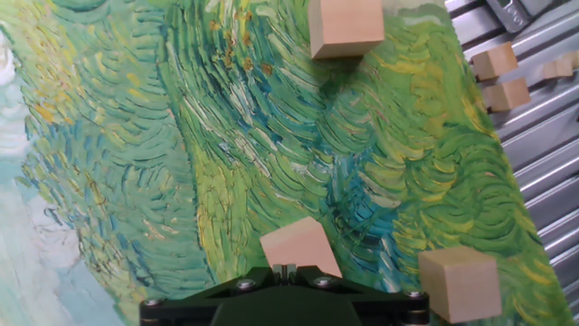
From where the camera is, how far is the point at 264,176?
43.5 centimetres

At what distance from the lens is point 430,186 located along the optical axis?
0.465 m

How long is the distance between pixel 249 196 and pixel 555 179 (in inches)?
14.50

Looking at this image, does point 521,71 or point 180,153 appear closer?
point 180,153

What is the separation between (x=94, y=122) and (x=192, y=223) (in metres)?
0.139

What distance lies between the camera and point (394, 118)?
0.457m

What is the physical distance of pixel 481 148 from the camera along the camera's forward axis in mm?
475

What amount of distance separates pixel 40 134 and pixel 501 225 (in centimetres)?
50.6

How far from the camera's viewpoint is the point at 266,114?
0.434 meters

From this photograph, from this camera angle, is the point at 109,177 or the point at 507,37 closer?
the point at 109,177

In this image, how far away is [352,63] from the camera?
44.8 centimetres

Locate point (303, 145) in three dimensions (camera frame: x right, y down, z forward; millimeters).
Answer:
(13, -15, 440)

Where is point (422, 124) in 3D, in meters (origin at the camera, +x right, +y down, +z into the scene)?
(0.147, -0.039, 0.463)

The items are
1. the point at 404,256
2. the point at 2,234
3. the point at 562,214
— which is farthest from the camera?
the point at 562,214

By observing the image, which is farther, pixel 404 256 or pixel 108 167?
pixel 404 256

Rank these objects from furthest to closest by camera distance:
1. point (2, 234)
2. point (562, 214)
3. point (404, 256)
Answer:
1. point (562, 214)
2. point (404, 256)
3. point (2, 234)

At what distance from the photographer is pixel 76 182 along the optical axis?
405mm

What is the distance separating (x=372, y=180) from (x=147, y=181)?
23.9cm

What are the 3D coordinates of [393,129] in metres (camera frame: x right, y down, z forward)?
(0.113, -0.034, 0.457)

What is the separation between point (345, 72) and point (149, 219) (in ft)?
0.845

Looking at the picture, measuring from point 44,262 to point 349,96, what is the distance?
0.352 m

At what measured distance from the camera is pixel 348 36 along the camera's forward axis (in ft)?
1.271

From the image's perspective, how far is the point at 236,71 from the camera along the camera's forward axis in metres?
0.428
